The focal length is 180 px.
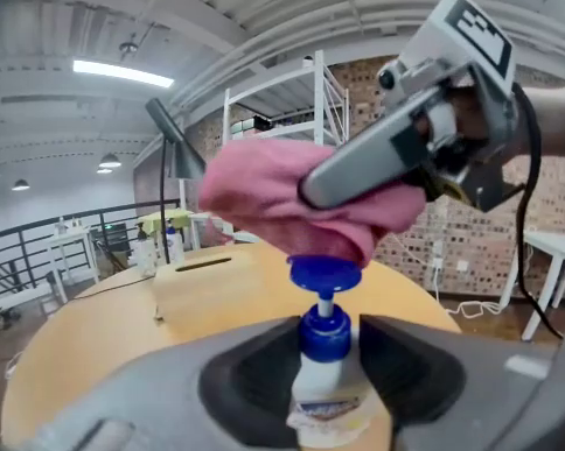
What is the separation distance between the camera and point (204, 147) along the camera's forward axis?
2.664m

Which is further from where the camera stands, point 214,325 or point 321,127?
point 321,127

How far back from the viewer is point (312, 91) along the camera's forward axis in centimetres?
122.2

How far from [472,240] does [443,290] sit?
1.702 feet

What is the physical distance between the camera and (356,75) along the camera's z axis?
1223 millimetres

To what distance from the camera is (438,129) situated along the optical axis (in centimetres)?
7.6

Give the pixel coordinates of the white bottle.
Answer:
(325,371)

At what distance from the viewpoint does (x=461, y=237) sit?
3.121 feet

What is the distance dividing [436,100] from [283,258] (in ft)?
1.973

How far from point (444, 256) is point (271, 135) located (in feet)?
5.506

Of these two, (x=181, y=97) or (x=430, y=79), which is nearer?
(x=430, y=79)

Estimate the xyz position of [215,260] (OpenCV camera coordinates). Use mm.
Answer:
(-161, 82, 416)

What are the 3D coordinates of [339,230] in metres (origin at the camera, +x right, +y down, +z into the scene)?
(0.037, 0.003, 0.111)

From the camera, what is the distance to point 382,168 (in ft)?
0.297

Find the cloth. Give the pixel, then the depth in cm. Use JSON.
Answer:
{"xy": [269, 199], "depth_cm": 11.3}

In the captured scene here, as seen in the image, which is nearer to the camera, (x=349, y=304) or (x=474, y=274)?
(x=349, y=304)

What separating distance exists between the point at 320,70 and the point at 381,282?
4.129 ft

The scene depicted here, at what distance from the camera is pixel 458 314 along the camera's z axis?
2.871ft

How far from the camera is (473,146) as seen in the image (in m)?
0.077
